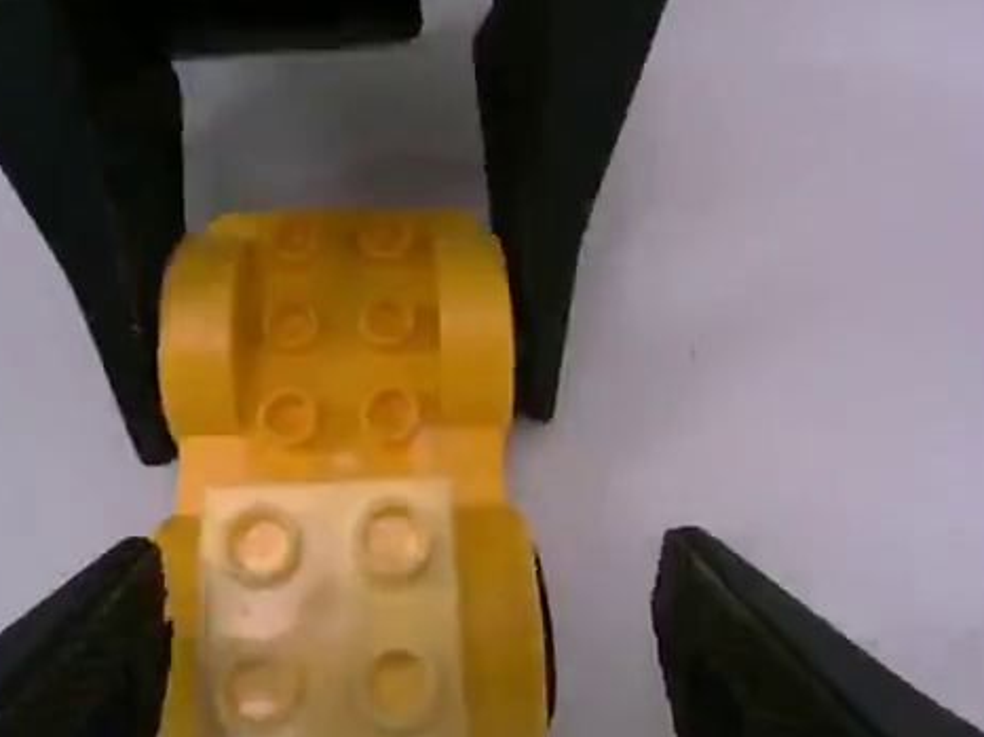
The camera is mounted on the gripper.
In the end effector's own frame, reaching the yellow assembly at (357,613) takes a move of 0.7 centimetres to the left, 1.1 centimetres down and 0.5 centimetres forward.
